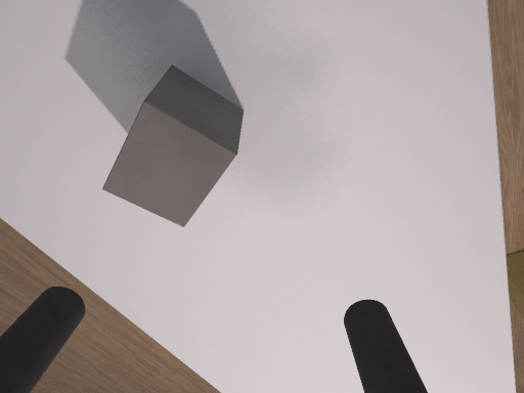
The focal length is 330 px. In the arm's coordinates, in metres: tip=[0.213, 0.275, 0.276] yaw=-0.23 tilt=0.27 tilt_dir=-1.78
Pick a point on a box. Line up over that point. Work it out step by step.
Box: at (176, 148)
Where the gripper would land: (254, 43)
Offset right in the image ≈ -0.057 m
Offset up in the image ≈ -0.061 m
Image right, in the arm's axes = (cos(yaw), sin(yaw)) = (cos(-0.23), sin(-0.23)) = (0.974, -0.228)
Image up, in the arm's axes = (-sin(yaw), cos(yaw)) = (0.228, 0.974)
Move = offset right × image right + offset up × image up = -0.057 × (0.974, -0.228) + (-0.061) × (0.228, 0.974) = (-0.069, -0.046) m
New position = tip + move = (0.213, 0.275) + (-0.069, -0.046) = (0.144, 0.229) m
Length of the move = √((-0.069)² + (-0.046)²) = 0.083 m
Lined up to begin with (within 0.02 m)? 0.083 ≥ 0.02, so no
